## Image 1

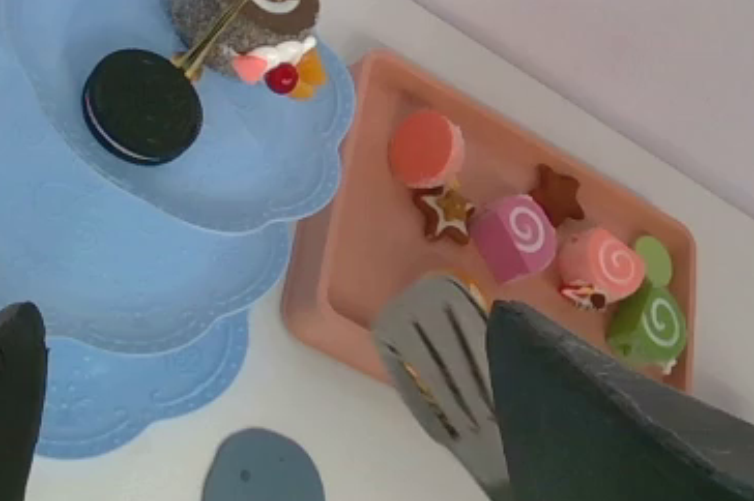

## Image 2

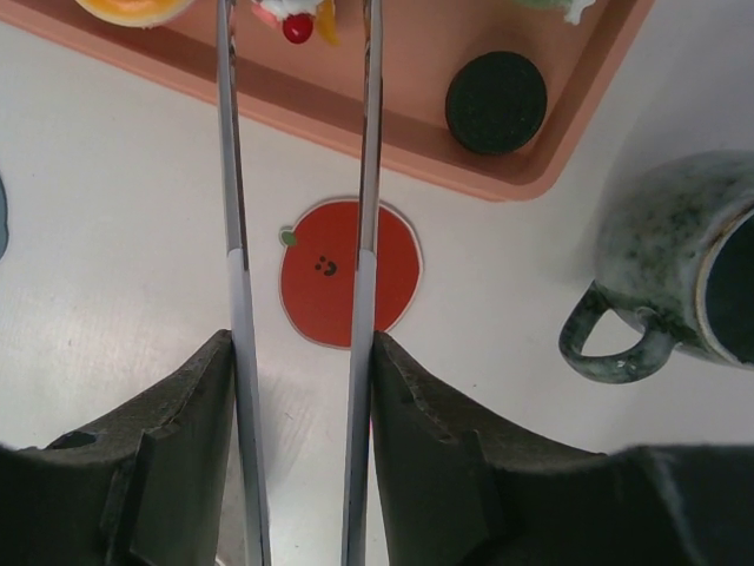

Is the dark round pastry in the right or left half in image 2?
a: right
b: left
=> a
